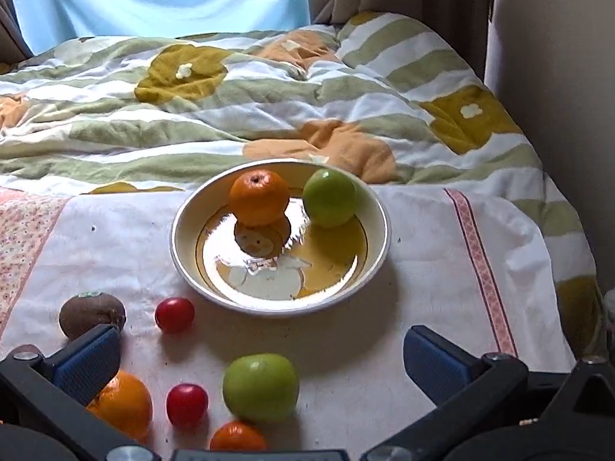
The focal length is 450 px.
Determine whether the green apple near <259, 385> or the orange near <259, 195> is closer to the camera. green apple
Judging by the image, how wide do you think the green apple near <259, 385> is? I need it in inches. 2.0
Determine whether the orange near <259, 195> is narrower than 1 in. no
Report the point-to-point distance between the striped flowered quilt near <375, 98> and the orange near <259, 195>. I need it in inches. 23.4
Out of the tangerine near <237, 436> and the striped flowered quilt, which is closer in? tangerine
